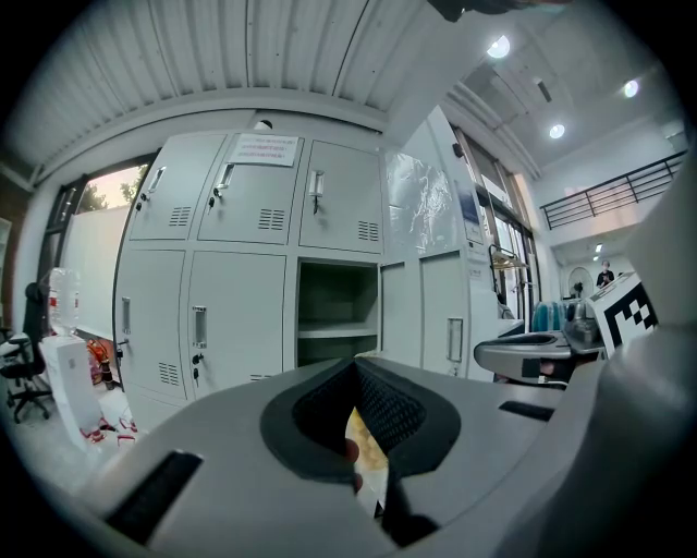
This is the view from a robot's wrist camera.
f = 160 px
Guess how far the spot at pixel x=391, y=140 is from the lens.
Around 48.8 inches.
Compare the spot at pixel x=448, y=202 with the spot at pixel x=350, y=366: which one is closer to the camera?
The spot at pixel x=350, y=366 is the nearer one.
Check whether the spot at pixel x=317, y=160 lies at a greater depth than the spot at pixel x=389, y=130. True or false?
False.
